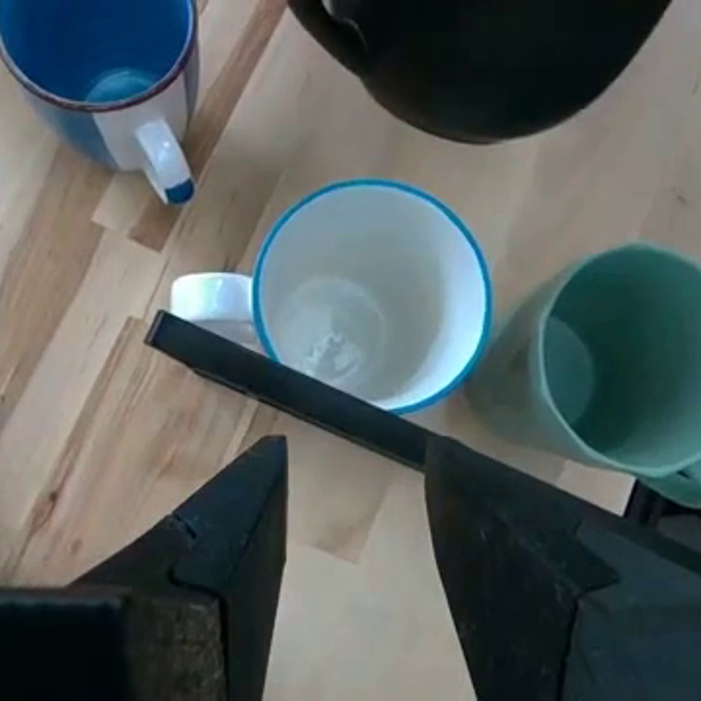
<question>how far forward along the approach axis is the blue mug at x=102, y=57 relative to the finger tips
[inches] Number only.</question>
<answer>11.2</answer>
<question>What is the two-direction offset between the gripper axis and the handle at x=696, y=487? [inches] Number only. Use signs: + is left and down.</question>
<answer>-6.0, 3.4</answer>
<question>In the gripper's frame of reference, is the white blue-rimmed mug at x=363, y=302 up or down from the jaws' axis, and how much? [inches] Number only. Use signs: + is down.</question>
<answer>1.2</answer>
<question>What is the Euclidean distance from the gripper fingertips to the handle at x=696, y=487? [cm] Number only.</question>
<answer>22.1</answer>
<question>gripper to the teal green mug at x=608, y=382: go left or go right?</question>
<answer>right</answer>
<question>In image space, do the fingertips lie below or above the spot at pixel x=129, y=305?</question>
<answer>below</answer>
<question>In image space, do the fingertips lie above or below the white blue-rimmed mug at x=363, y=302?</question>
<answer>below</answer>
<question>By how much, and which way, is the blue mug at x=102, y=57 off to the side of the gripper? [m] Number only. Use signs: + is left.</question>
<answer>0.125</answer>
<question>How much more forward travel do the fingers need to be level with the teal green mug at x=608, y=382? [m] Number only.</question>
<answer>0.203</answer>
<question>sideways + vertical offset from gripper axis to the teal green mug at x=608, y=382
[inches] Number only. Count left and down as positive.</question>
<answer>-5.6, 2.7</answer>
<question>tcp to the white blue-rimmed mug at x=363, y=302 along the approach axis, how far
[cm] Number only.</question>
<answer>21.7</answer>
